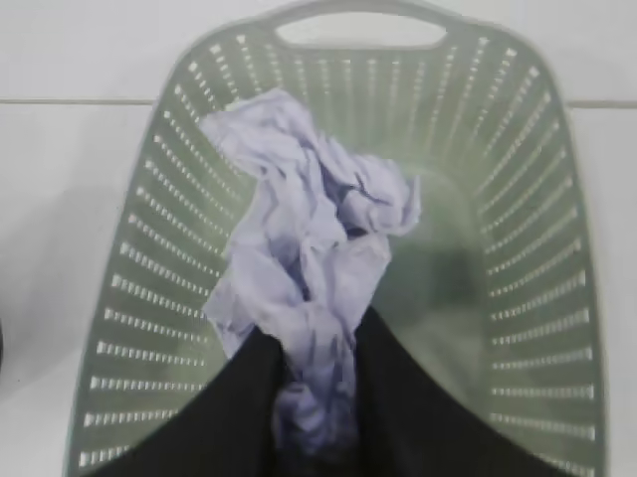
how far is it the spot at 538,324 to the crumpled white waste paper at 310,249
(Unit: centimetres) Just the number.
13
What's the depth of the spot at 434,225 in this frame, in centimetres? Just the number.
25
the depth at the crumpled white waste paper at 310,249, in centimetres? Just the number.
9
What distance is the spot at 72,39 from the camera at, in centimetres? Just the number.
33
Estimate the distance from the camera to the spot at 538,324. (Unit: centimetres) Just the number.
18
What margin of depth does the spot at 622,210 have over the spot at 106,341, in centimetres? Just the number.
8
